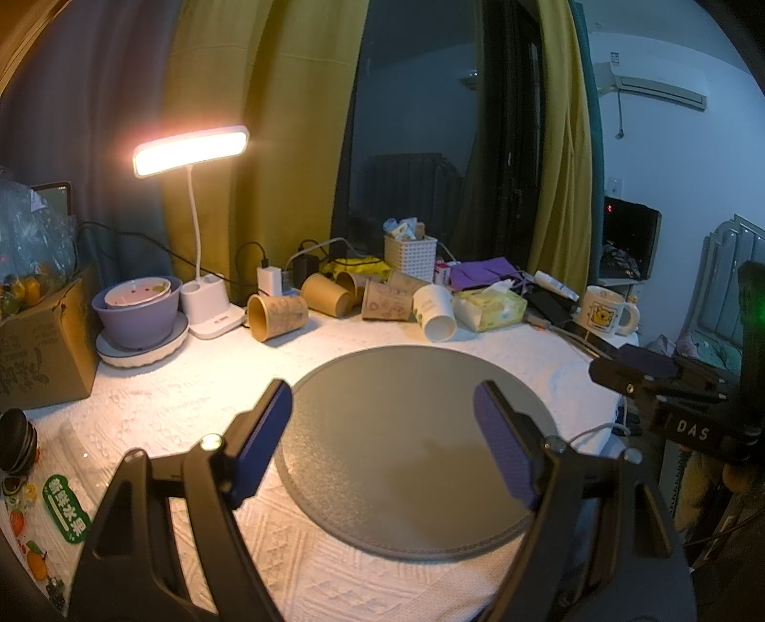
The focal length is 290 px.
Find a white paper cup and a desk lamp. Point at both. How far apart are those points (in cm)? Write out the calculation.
White paper cup: at (434, 314), depth ~ 44.8 cm
Desk lamp: at (208, 309), depth ~ 44.8 cm
Gap across the image ~ 38.2 cm
Depth gap = 44.8 - 44.8 = 0.0 cm
Total distance = sqrt(gap across the image**2 + depth gap**2) = sqrt(38.2**2 + 0.0**2) = 38.2 cm
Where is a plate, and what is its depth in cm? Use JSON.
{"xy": [142, 357], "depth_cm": 30.4}
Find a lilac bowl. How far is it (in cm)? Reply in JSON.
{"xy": [139, 327], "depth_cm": 31.2}
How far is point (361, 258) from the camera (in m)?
0.70
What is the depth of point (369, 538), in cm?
17.1
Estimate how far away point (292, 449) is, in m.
0.25
